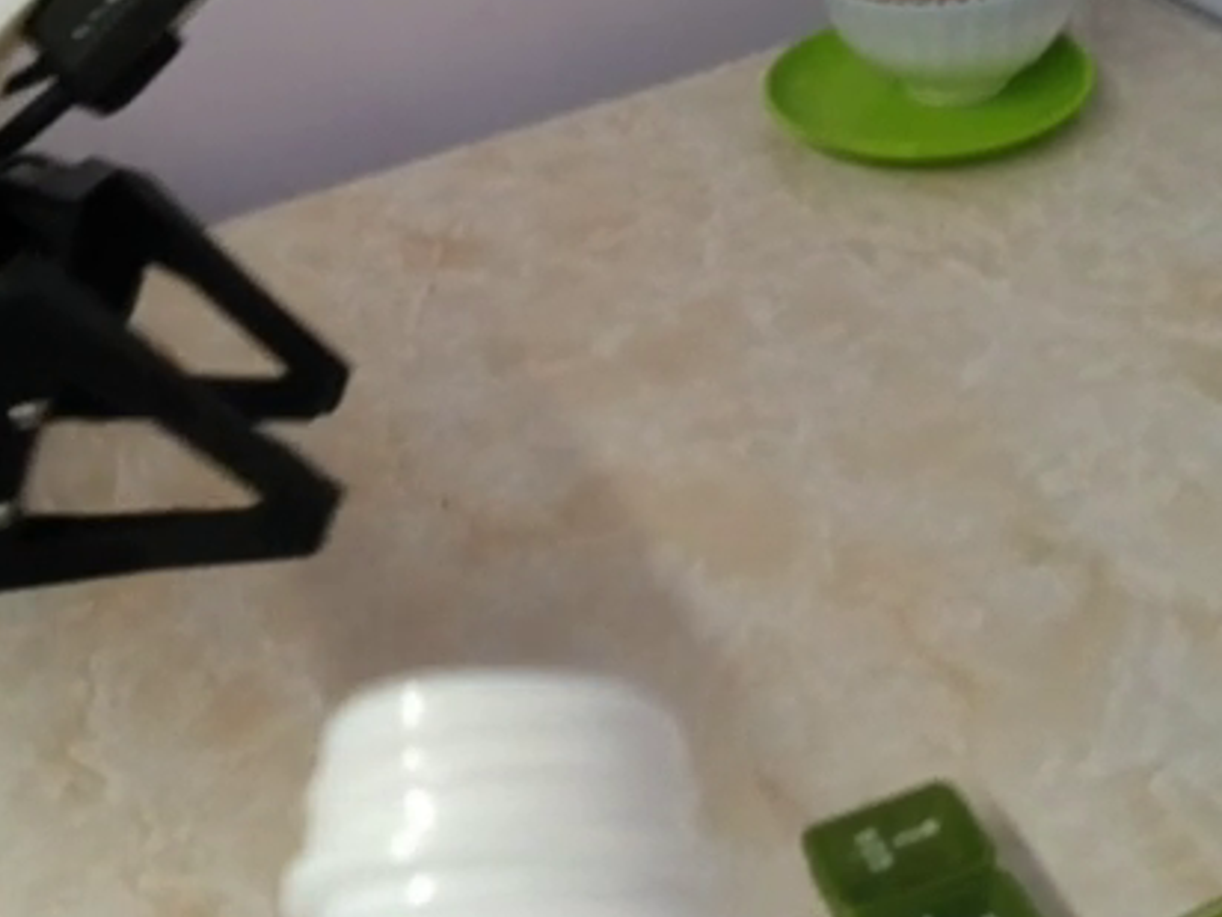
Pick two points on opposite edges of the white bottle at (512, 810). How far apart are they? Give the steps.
Real size: about 2.4 cm
Edges: (309, 810), (695, 810)
Size in pixels = 695 - 309 = 386 px
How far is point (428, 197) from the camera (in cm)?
70.4
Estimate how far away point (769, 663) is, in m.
0.42
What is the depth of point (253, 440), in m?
0.29
